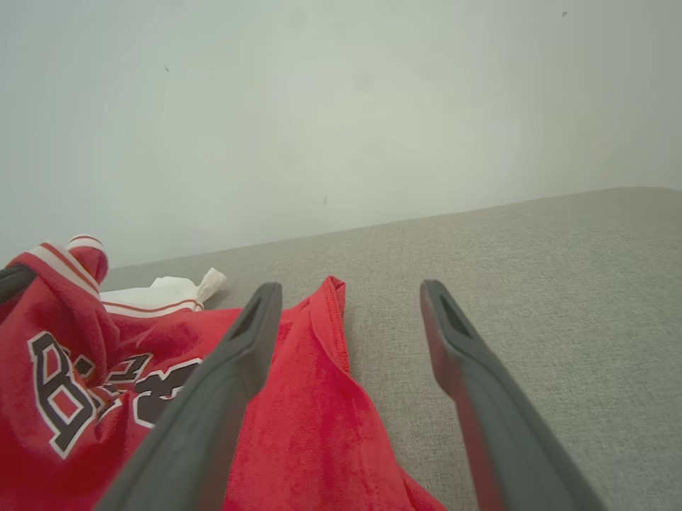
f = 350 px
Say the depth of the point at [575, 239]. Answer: That's 30.3 centimeters.
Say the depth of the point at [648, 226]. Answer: That's 30.1 centimeters.
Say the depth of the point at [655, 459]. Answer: That's 13.6 centimeters.
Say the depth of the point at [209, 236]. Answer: That's 66.0 centimeters.
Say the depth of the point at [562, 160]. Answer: That's 52.3 centimeters.
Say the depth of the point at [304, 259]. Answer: That's 38.5 centimeters.
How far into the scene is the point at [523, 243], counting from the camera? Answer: Somewhere near 31.5 centimeters.
